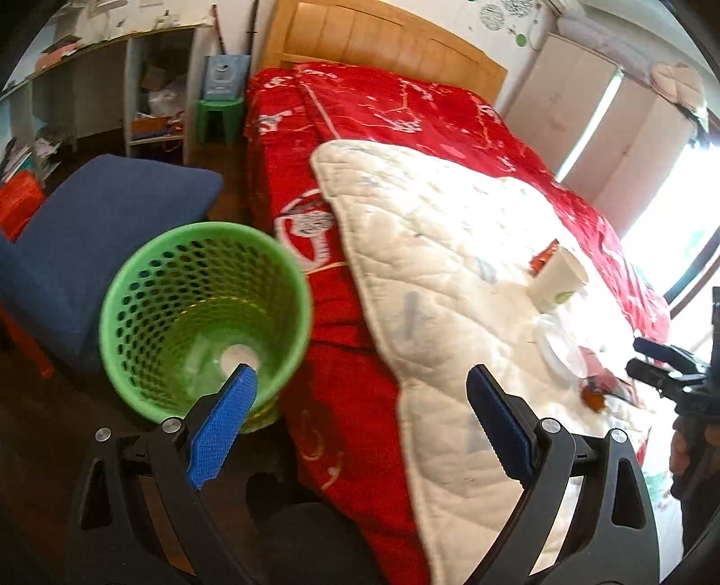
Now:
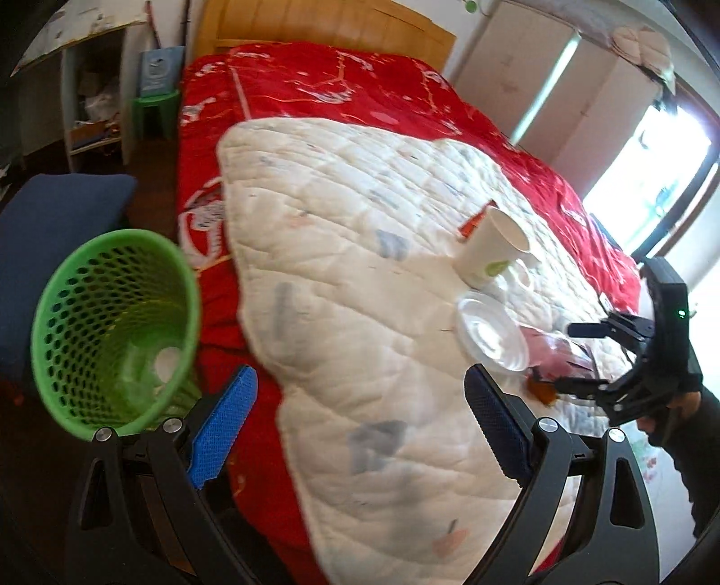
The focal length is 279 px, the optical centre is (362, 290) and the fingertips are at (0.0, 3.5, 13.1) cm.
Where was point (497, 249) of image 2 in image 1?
[566, 280]
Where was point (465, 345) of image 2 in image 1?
[544, 356]
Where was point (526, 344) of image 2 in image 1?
[583, 360]
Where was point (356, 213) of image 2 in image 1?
[458, 240]
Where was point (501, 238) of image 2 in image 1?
[570, 271]
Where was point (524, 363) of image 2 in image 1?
[583, 375]
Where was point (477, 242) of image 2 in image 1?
[548, 274]
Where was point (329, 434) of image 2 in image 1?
[450, 420]
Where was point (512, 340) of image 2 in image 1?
[573, 356]
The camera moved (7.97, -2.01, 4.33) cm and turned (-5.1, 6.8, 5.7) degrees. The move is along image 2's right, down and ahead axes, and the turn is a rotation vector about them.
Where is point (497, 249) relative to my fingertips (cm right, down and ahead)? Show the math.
Same point in image 1: (566, 280)
Lens distortion: too large to triangulate
Depth: about 26.9 cm
Right of the camera: about 14.4 cm
Down from the camera: about -4.4 cm
Offset = (right, down, depth) - fingertips = (14.4, -4.4, 26.9) - (0.0, 3.5, 13.1) = (14.4, -7.9, 13.8) cm
Between the fingers? no
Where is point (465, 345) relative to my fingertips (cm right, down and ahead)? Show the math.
Same point in image 1: (544, 356)
Lens distortion: too large to triangulate
Depth: about 23.4 cm
Right of the camera: about 9.2 cm
Down from the camera: about 4.9 cm
Offset = (right, down, depth) - fingertips = (9.2, 4.9, 23.4) - (0.0, 3.5, 13.1) = (9.2, 1.4, 10.3) cm
Between the fingers? no
